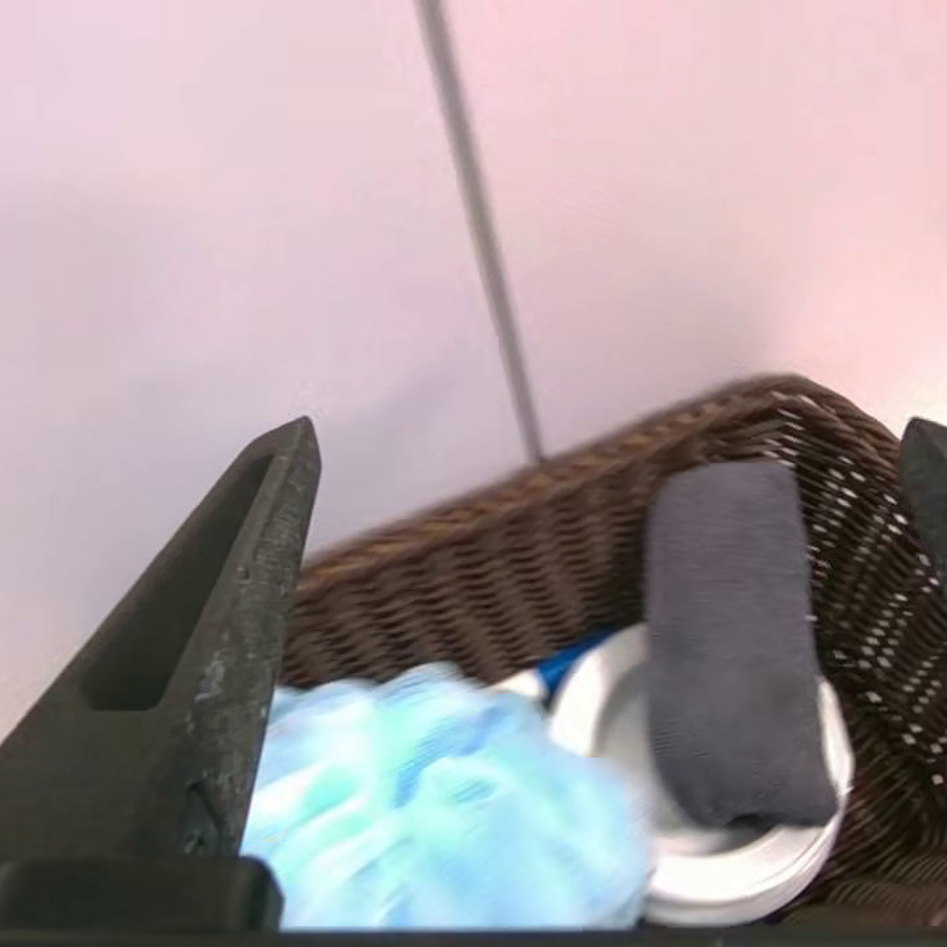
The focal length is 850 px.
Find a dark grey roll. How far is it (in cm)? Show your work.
Location: (735, 672)
Edge pixels: (708, 466), (749, 816)
Apparent size = √((749 - 708)² + (816 - 466)²) = 352 px
Actual size ≈ 12.0 cm
Distance = focal length × actual size / apparent size = 850 × 12.0 / 352 = 29.0 cm
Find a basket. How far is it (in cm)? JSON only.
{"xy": [491, 580], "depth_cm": 34.3}
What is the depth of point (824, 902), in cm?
28.8
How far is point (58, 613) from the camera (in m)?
0.290
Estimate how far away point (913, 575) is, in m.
0.306
